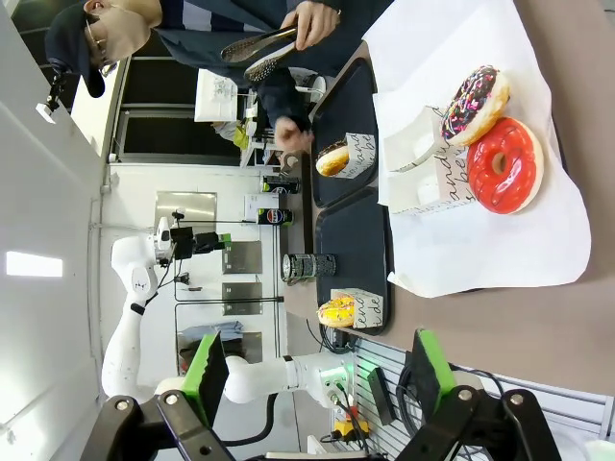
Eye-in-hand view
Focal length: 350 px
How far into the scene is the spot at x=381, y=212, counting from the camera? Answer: around 0.59 m
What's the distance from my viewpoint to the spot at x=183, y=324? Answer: around 3.38 m
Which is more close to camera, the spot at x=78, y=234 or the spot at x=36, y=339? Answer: the spot at x=36, y=339
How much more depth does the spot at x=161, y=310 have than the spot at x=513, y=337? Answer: around 3.09 m
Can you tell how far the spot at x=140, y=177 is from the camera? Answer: around 3.44 m
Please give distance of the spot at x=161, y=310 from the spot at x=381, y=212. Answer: around 3.38 m
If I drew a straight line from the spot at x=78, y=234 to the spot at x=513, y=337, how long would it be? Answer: around 3.23 m
